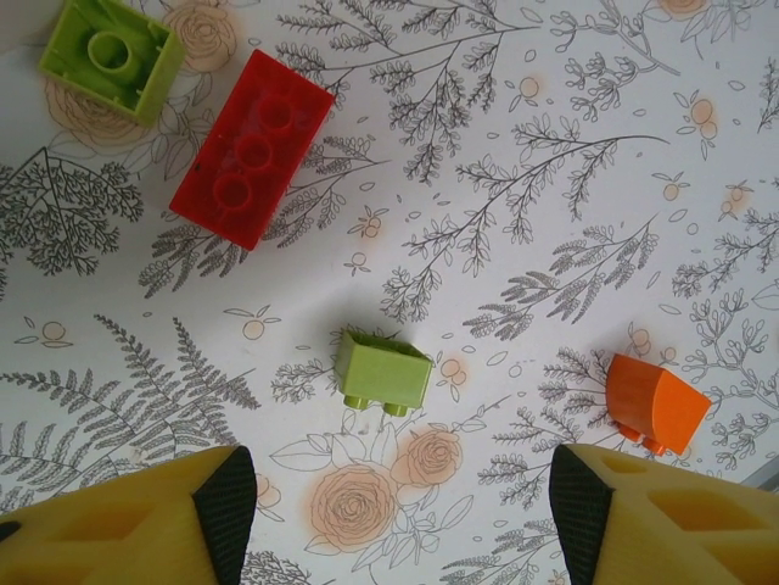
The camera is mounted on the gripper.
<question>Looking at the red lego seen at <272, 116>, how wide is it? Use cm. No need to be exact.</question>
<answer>Around 3 centimeters</answer>
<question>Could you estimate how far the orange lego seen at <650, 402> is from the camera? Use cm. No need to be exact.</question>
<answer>Around 20 centimeters</answer>
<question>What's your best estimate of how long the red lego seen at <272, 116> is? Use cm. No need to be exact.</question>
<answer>Around 6 centimeters</answer>
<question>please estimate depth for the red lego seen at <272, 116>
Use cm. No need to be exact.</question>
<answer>Around 17 centimeters</answer>
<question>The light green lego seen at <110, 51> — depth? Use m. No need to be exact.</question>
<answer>Around 0.16 meters</answer>
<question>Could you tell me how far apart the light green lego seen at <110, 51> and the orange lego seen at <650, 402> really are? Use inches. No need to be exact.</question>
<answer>Around 10 inches</answer>
